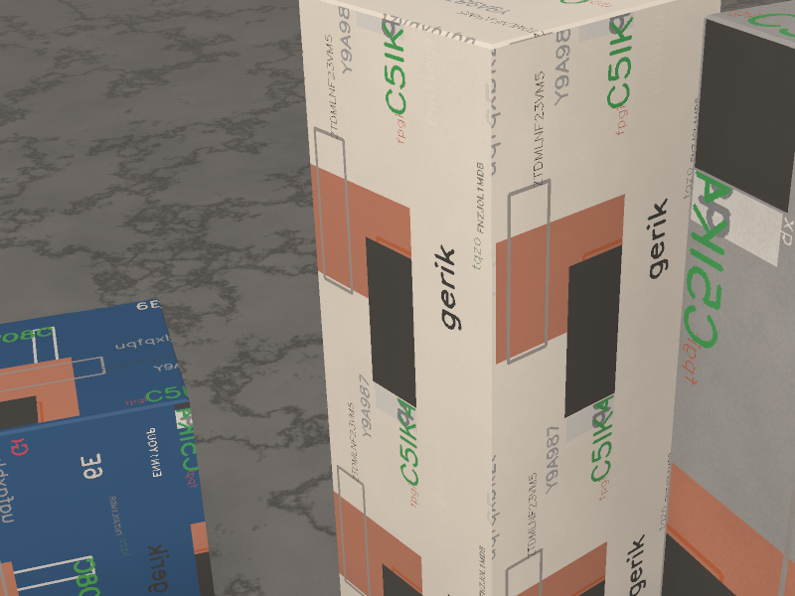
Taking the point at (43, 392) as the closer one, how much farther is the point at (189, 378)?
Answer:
Around 6.2 in deeper.
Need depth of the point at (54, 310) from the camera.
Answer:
Depth: 23.9 in.
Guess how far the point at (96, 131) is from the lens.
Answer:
Estimated at 33.3 in.
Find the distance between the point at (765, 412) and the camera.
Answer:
It's about 10.4 in away.
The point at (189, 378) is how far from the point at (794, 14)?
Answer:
Around 13.9 in, point to point.
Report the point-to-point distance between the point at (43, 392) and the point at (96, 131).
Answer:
Just about 19.2 in.
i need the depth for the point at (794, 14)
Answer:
Maybe 9.9 in.
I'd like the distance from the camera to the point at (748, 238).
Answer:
10.1 in from the camera.
